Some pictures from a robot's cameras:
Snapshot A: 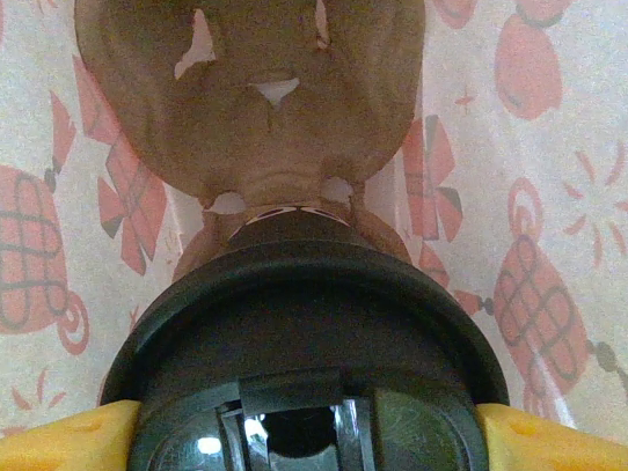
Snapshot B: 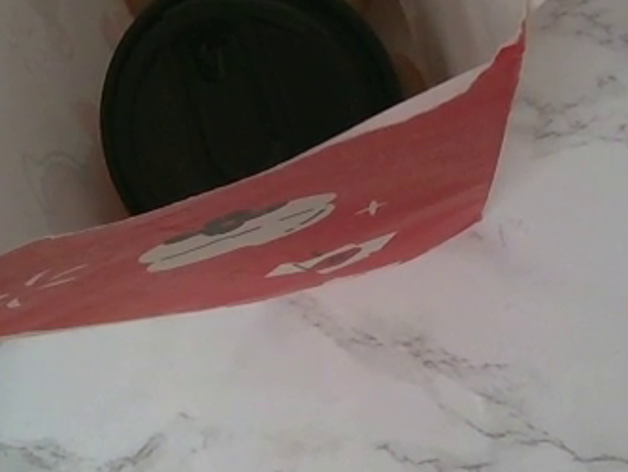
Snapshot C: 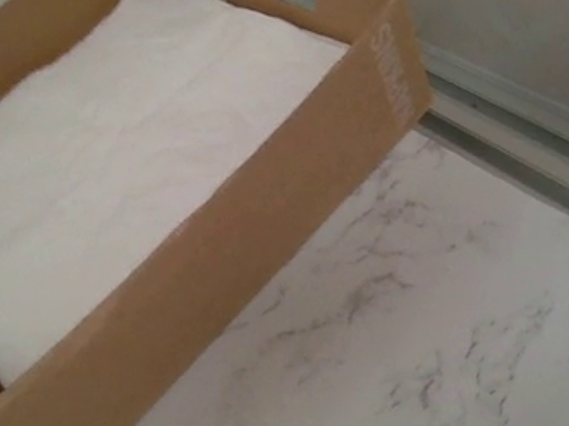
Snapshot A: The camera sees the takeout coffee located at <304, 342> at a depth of 76 mm.
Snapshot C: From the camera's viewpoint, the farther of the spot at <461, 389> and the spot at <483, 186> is the spot at <483, 186>.
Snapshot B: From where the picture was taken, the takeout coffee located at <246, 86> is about 207 mm away.
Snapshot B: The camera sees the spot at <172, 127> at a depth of 212 mm.
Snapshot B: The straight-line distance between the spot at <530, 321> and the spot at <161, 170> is 182 mm.
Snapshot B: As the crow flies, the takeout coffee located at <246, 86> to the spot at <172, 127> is 24 mm.
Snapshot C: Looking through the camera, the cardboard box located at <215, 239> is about 228 mm away.
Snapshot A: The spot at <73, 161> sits 122 mm from the camera.
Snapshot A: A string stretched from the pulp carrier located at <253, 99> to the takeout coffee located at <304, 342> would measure 130 mm.
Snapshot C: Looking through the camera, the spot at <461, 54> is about 357 mm away.
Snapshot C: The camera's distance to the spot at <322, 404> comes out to 223 mm.
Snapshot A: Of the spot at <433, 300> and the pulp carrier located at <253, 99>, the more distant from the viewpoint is the pulp carrier located at <253, 99>.
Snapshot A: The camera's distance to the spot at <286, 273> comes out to 88 mm.
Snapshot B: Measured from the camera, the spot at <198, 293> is 207 mm away.
